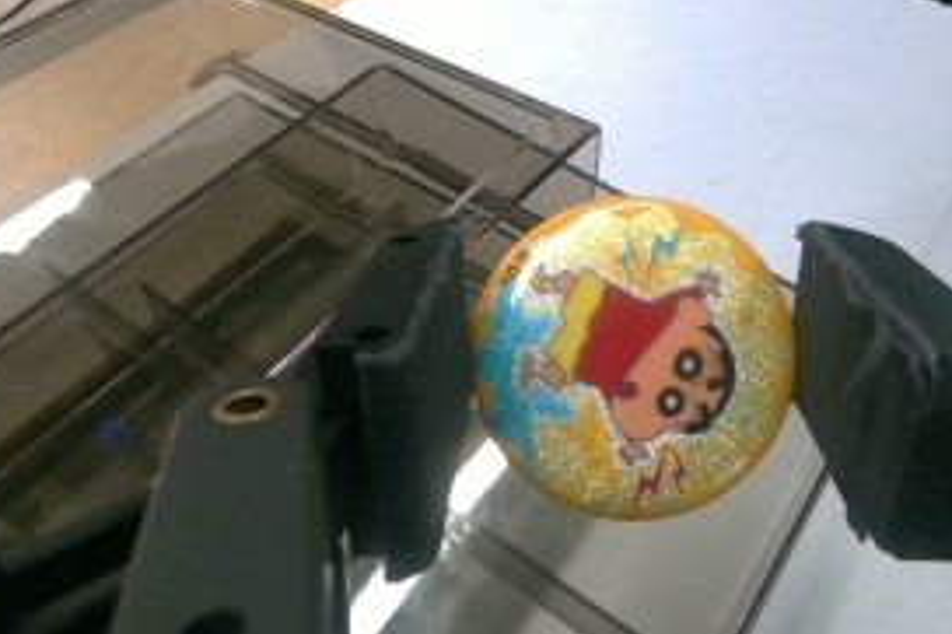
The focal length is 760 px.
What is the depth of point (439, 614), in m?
0.206
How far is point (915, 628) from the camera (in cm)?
20.9
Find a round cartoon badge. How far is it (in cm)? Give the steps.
Location: (628, 320)
Edge pixels: (633, 197), (633, 516)
Apparent size = 516 - 197 = 319 px
Actual size ≈ 4.1 cm
Distance = focal length · actual size / apparent size = 760 · 4.1 / 319 = 9.8 cm
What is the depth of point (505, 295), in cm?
9.8
